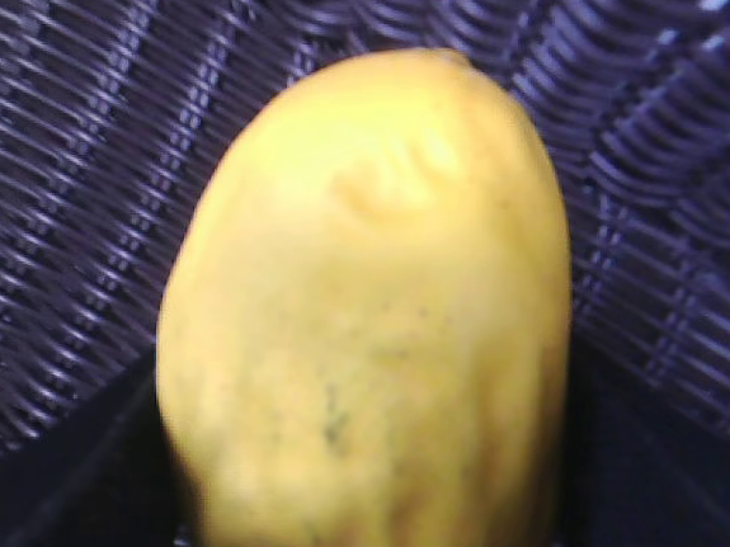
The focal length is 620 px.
Q: i need the depth for the point at [655, 523]
(A) 5 cm (B) 7 cm
A: (B)
Q: i need the depth for the mango at [367, 322]
(A) 8 cm (B) 12 cm
A: (A)
Q: i need the depth for the point at [550, 419]
(A) 5 cm (B) 9 cm (C) 17 cm
A: (B)
Q: i need the depth for the point at [117, 191]
(A) 28 cm (B) 15 cm (C) 8 cm (D) 4 cm
A: (B)
Q: i need the depth for the point at [499, 277]
(A) 2 cm (B) 8 cm (C) 4 cm (D) 1 cm
A: (B)
